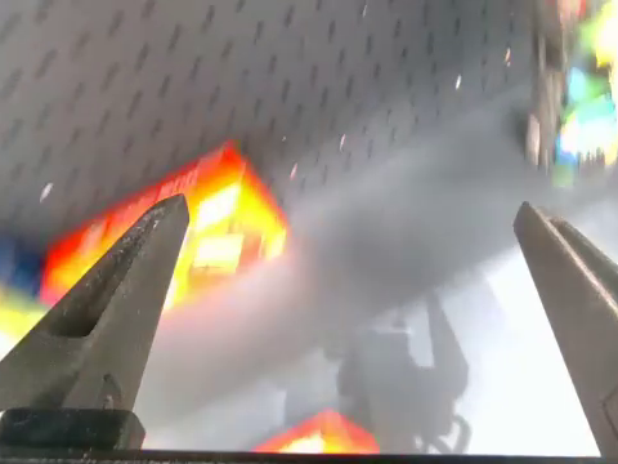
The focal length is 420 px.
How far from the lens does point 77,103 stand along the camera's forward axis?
0.291 m

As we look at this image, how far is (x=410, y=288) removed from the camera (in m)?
0.336

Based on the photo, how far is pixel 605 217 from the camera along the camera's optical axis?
313 mm

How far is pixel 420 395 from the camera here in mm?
289

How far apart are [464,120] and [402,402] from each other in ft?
0.897

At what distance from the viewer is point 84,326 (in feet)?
0.271

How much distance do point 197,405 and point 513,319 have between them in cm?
25.2

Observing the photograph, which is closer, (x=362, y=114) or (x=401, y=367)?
(x=401, y=367)

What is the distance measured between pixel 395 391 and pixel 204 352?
6.63 inches

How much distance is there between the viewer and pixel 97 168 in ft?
1.088

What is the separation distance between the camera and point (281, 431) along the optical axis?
1.010ft

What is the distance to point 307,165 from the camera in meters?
0.404

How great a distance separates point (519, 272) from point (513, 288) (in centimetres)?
1.4

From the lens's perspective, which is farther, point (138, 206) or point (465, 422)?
point (138, 206)

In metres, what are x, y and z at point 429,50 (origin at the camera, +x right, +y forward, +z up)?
(0.102, 0.358, 0.153)

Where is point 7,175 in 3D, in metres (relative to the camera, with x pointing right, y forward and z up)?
(-0.218, 0.310, 0.040)

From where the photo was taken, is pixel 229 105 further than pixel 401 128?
No
